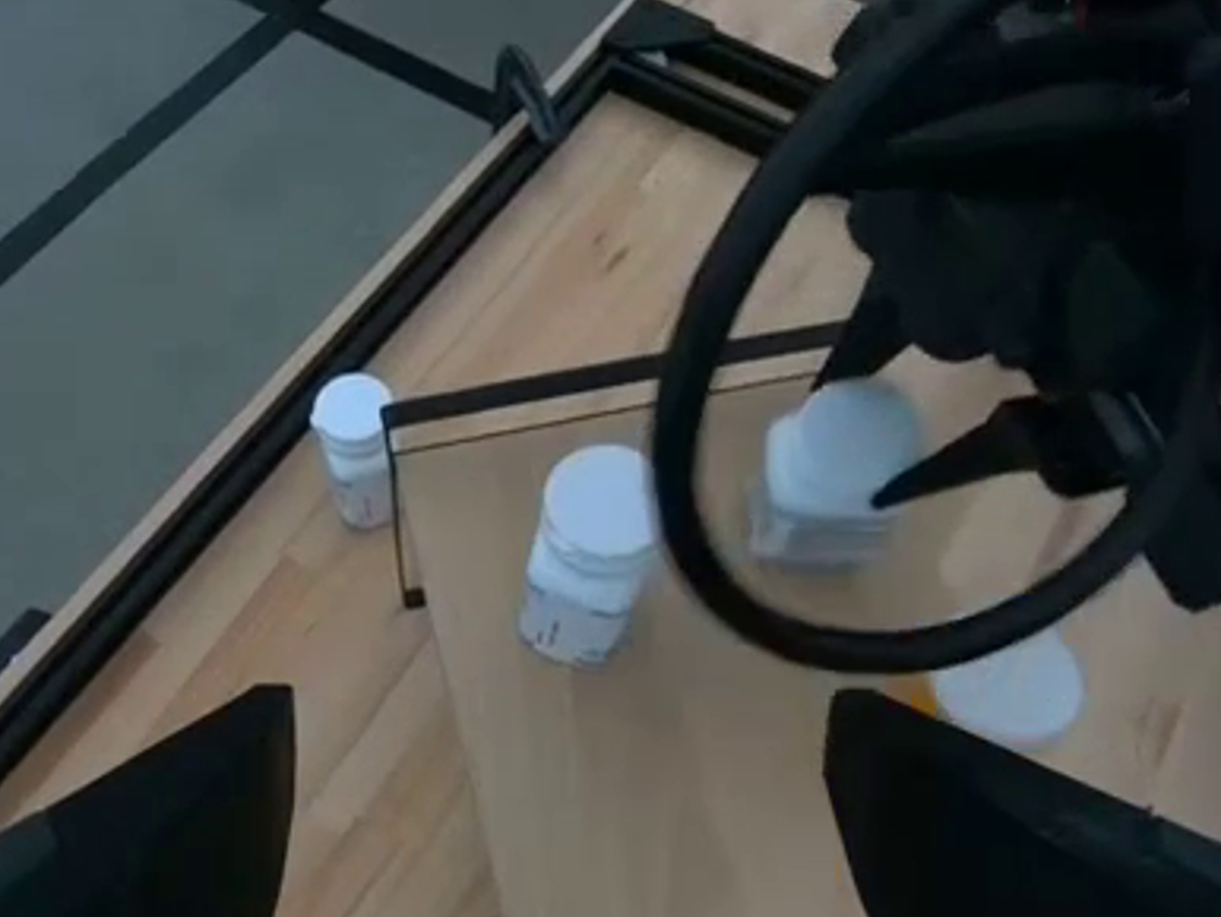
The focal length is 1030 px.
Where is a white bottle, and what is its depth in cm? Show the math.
Position in the image: (596, 535)
Edge pixels: (536, 542), (650, 567)
Apparent size = sqrt((650 - 536)^2 + (567 - 542)^2) = 117 px
True size: about 3.6 cm
Distance = focal length * true size / apparent size = 1030 * 3.6 / 117 = 31.7 cm
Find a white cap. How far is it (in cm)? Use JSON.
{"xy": [1010, 697], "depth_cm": 30.2}
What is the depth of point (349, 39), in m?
1.943
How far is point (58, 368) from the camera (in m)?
1.609
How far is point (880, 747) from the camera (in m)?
0.095
